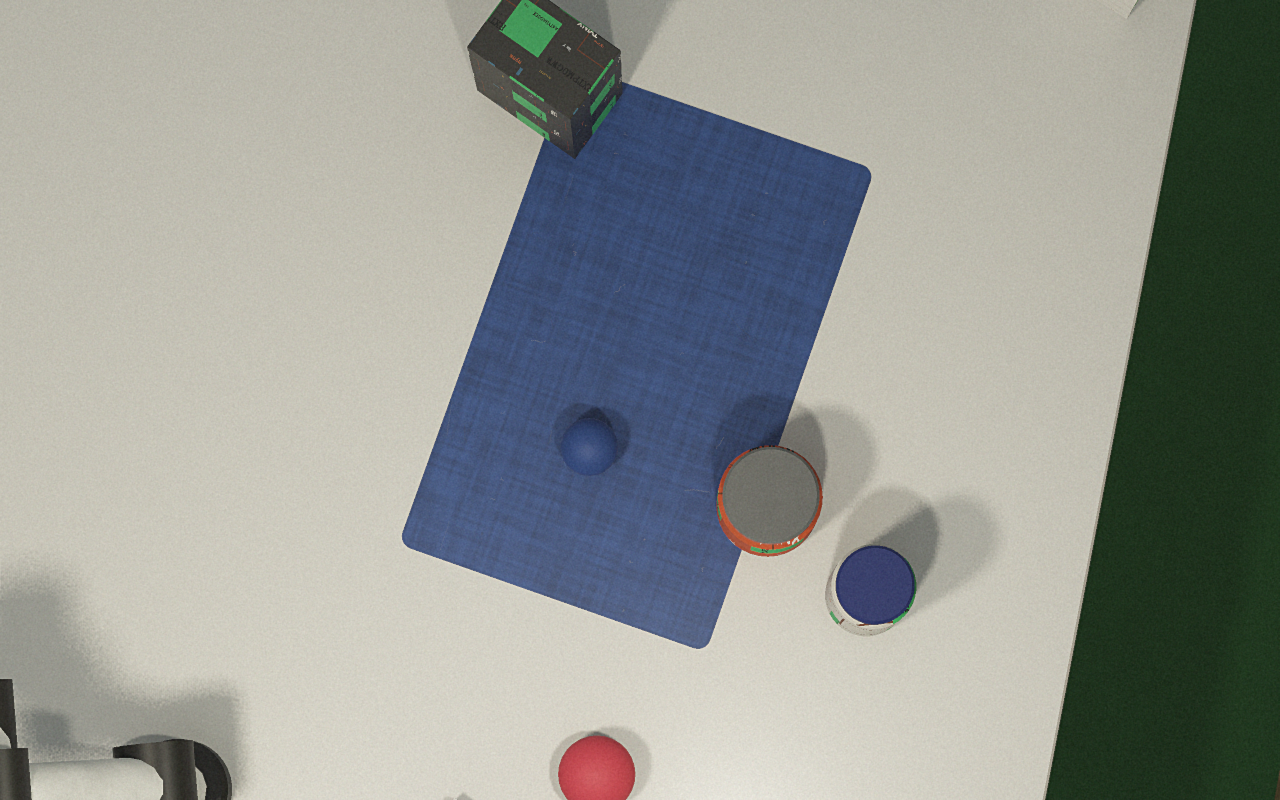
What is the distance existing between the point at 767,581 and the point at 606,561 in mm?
120

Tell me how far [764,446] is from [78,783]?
1.820 ft

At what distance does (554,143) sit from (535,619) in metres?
0.357

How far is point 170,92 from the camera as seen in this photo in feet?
9.294

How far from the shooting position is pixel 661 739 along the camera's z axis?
2.776m

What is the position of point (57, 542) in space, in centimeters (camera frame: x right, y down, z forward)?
(-43.3, 10.6, 279.4)

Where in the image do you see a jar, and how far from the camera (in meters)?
(870, 590), 2.659 meters

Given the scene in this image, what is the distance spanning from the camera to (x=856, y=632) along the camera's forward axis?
2.749 m

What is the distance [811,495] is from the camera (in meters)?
2.699

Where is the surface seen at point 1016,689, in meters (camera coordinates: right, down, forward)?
(0.278, 0.214, 2.779)

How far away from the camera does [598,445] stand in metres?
2.759

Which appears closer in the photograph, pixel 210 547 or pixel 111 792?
pixel 111 792

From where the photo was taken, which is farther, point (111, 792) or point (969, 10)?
point (969, 10)

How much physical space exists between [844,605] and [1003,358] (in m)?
0.263

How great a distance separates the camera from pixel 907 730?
2776 millimetres

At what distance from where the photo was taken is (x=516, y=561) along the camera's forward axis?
109.87 inches

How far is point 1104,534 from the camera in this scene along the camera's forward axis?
344.2cm
